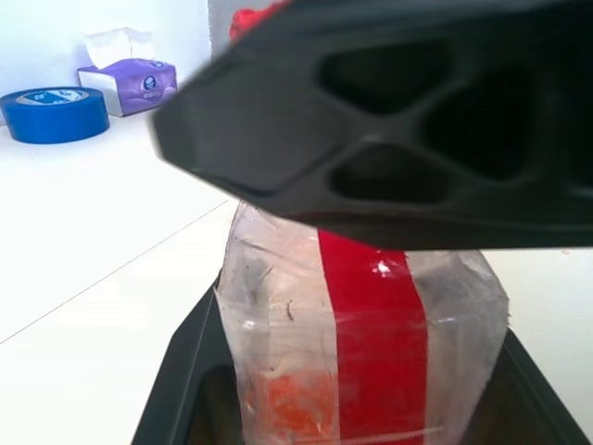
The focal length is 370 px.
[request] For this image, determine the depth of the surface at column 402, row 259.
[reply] Looking through the camera, the surface at column 402, row 259 is about 0.065 meters away.
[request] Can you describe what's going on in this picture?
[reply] A dark gripper fills much of the view, close to a clear plastic-wrapped item with a wide red stripe down its front. Behind it is a white tabletop with a roll of blue tape and a purple and white tissue box near a pale wall.
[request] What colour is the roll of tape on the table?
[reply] Bright blue.
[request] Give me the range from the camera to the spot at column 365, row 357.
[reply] The spot at column 365, row 357 appears at a camera distance of 0.058 meters.
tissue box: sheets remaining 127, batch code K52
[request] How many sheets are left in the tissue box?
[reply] There are 127 sheets left in the tissue box.
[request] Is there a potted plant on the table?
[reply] No, there is no potted plant in view.
